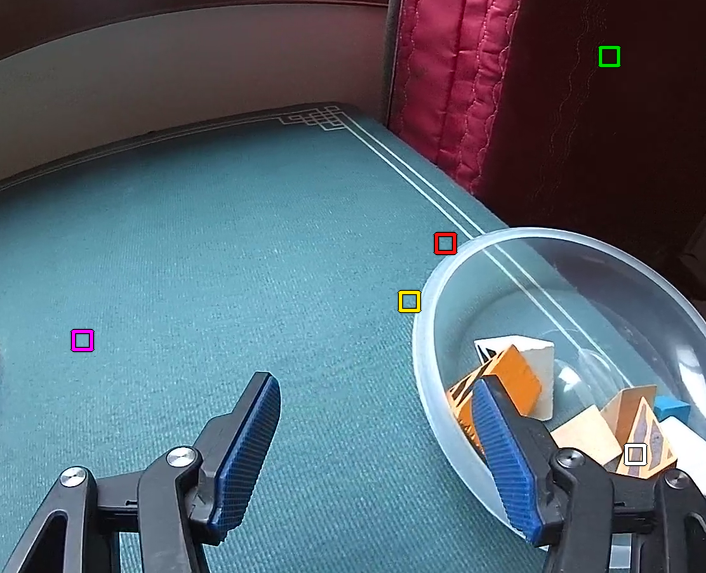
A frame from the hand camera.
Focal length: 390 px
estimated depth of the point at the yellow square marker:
24.4cm
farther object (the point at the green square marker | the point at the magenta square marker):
the point at the green square marker
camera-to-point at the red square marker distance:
29.0cm
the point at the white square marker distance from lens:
13.2cm
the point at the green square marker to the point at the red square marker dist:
25.3cm
